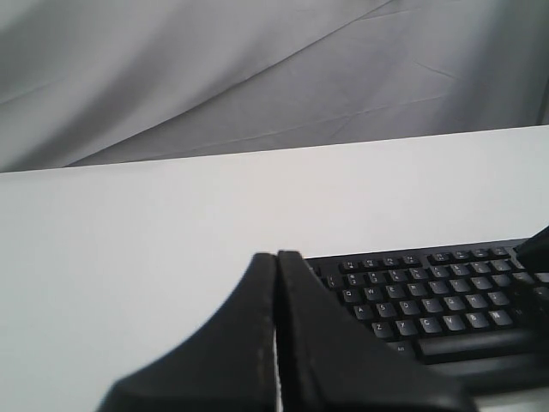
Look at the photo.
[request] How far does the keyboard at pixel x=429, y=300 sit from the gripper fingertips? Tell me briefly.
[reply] That's about 26.2 centimetres.
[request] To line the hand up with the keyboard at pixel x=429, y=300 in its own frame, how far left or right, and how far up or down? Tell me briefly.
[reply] The gripper should go 12.4 centimetres right and 13.4 centimetres down.
